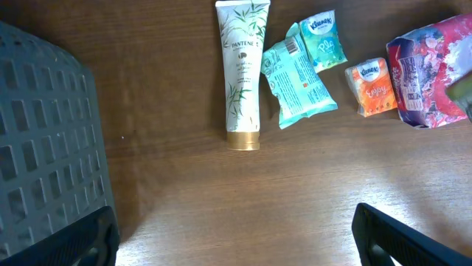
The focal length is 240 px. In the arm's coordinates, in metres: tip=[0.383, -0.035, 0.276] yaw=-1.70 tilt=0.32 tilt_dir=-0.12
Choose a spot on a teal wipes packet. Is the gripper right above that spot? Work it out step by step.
Teal wipes packet: pixel (299, 89)
Spot straight below the gripper: (236, 135)
Gap right in the image ≈ 0.085 m
Gap up in the image ≈ 0.062 m
Image right, in the arm's axes = (cos(yaw), sin(yaw)) = (cos(-1.70), sin(-1.70)) = (-0.129, -0.992)
Image up, in the arm's axes = (-sin(yaw), cos(yaw)) = (0.992, -0.129)
Move = gap right * image right + gap up * image up = 0.085 * (-0.129, -0.992) + 0.062 * (0.992, -0.129) = (0.051, -0.092) m
New position = tip + move = (0.383, -0.035) + (0.051, -0.092) = (0.434, -0.127) m
Length of the move = sqrt(0.051^2 + (-0.092)^2) = 0.105 m
Lined up (within 0.02 m)? 0.105 >= 0.02, so no
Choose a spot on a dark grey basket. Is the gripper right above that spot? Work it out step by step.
Dark grey basket: pixel (54, 179)
Spot straight below the gripper: (236, 135)
Gap right in the image ≈ -0.185 m
Gap up in the image ≈ -0.035 m
Image right, in the arm's axes = (cos(yaw), sin(yaw)) = (cos(-1.70), sin(-1.70)) = (-0.129, -0.992)
Image up, in the arm's axes = (-sin(yaw), cos(yaw)) = (0.992, -0.129)
Move = gap right * image right + gap up * image up = -0.185 * (-0.129, -0.992) + (-0.035) * (0.992, -0.129) = (-0.011, 0.188) m
New position = tip + move = (0.383, -0.035) + (-0.011, 0.188) = (0.372, 0.153) m
Length of the move = sqrt((-0.011)^2 + 0.188^2) = 0.188 m
Lined up (within 0.02 m)? 0.188 >= 0.02, so no
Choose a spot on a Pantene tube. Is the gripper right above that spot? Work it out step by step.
Pantene tube: pixel (241, 14)
Spot straight below the gripper: (236, 135)
Gap right in the image ≈ 0.005 m
Gap up in the image ≈ 0.165 m
Image right, in the arm's axes = (cos(yaw), sin(yaw)) = (cos(-1.70), sin(-1.70)) = (-0.129, -0.992)
Image up, in the arm's axes = (-sin(yaw), cos(yaw)) = (0.992, -0.129)
Move = gap right * image right + gap up * image up = 0.005 * (-0.129, -0.992) + 0.165 * (0.992, -0.129) = (0.163, -0.026) m
New position = tip + move = (0.383, -0.035) + (0.163, -0.026) = (0.546, -0.061) m
Length of the move = sqrt(0.163^2 + (-0.026)^2) = 0.165 m
Lined up (within 0.02 m)? 0.165 >= 0.02, so no
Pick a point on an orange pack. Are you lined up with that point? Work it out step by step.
Orange pack: pixel (367, 76)
Spot straight below the gripper: (236, 135)
Gap right in the image ≈ 0.185 m
Gap up in the image ≈ 0.084 m
Image right, in the arm's axes = (cos(yaw), sin(yaw)) = (cos(-1.70), sin(-1.70)) = (-0.129, -0.992)
Image up, in the arm's axes = (-sin(yaw), cos(yaw)) = (0.992, -0.129)
Move = gap right * image right + gap up * image up = 0.185 * (-0.129, -0.992) + 0.084 * (0.992, -0.129) = (0.059, -0.194) m
New position = tip + move = (0.383, -0.035) + (0.059, -0.194) = (0.442, -0.229) m
Length of the move = sqrt(0.059^2 + (-0.194)^2) = 0.203 m
Lined up (within 0.02 m)? 0.203 >= 0.02, so no
